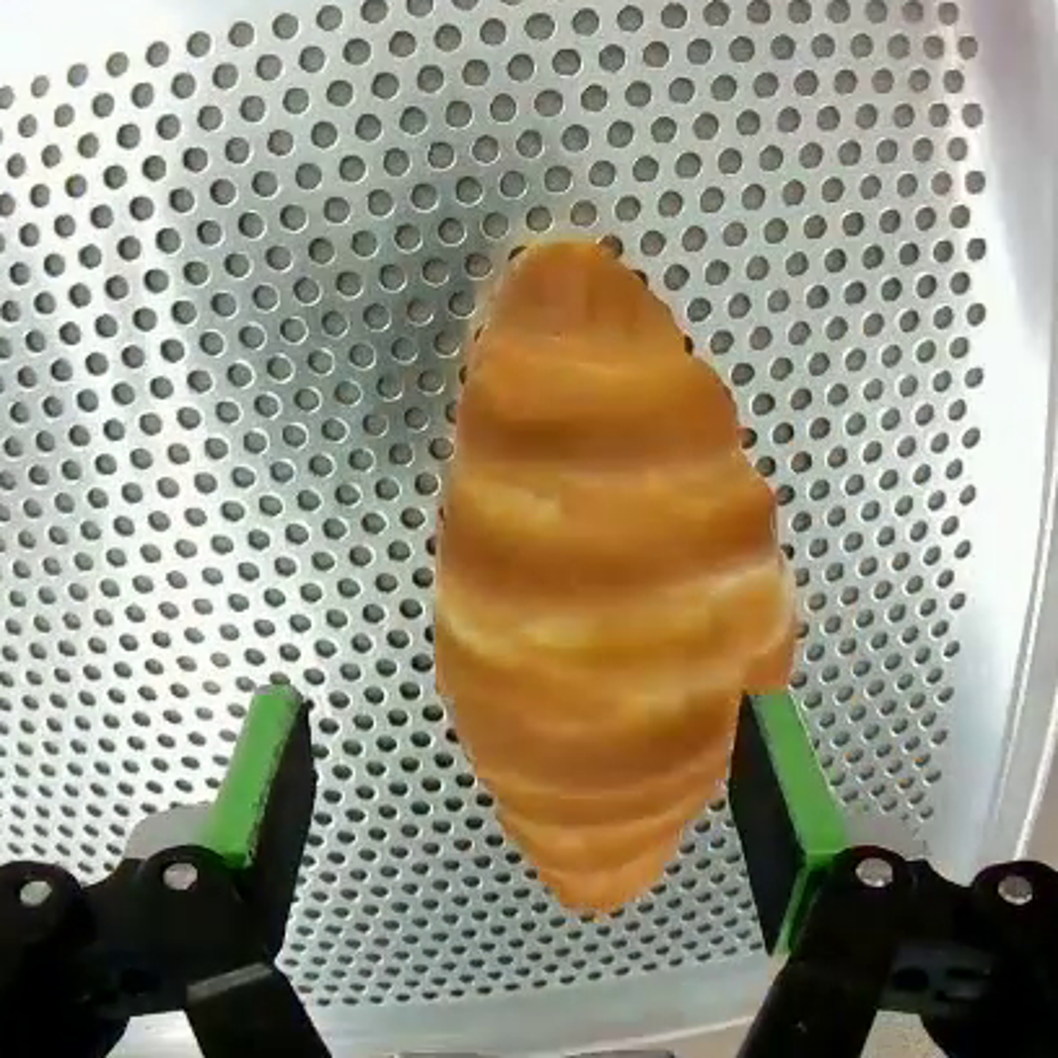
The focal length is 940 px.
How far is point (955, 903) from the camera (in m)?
0.089
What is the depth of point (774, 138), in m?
0.165
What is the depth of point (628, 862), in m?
0.185
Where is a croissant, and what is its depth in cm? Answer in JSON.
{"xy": [597, 576], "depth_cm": 14.9}
